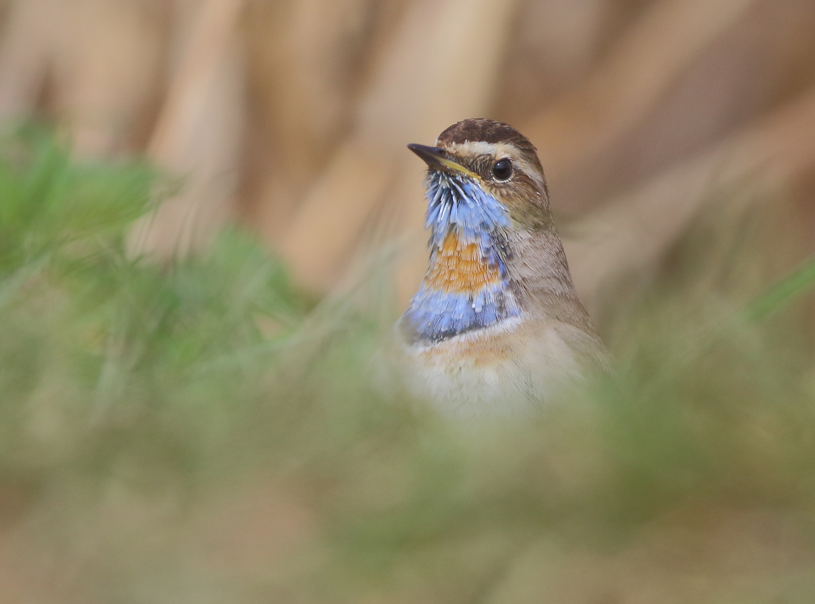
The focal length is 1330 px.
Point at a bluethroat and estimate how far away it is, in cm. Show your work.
Pixel: (491, 280)
Endpoints: (479, 119), (501, 412)
Size in pixels = √((501 - 479)² + (412 - 119)²) = 294 px
True size ≈ 6.5 cm
Depth = focal length × true size / size in pixels = 1330 × 6.5 / 294 = 29.4 cm
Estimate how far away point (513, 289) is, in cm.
29.2
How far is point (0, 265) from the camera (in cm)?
27.0
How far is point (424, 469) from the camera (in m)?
0.17
